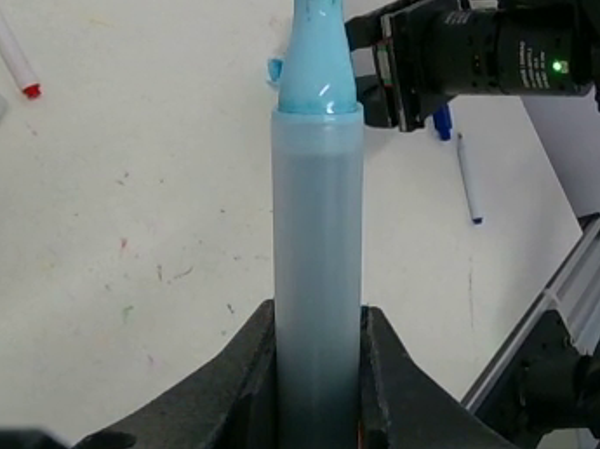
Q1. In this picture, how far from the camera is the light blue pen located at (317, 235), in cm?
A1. ~10.5 cm

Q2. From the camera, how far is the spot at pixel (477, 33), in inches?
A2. ~16.6 in

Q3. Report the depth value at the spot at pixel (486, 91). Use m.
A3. ~0.438 m

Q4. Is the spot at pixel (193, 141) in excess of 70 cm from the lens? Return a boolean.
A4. False

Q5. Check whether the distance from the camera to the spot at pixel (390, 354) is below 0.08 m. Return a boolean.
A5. False

